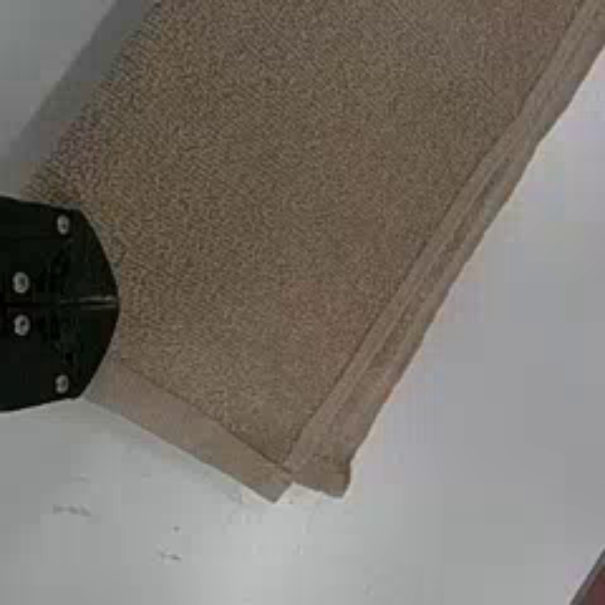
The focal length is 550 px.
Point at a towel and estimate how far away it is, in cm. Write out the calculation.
Position in the image: (301, 228)
Endpoints: (116, 55), (463, 260)
Size in the image = √((463 − 116)² + (260 − 55)²) = 403 px
True size ≈ 16.5 cm
Distance from the camera = focal length × true size / size in the image = 550 × 16.5 / 403 = 22.5 cm
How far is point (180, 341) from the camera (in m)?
0.218
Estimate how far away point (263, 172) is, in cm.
21.7
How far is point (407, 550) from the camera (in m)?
0.292
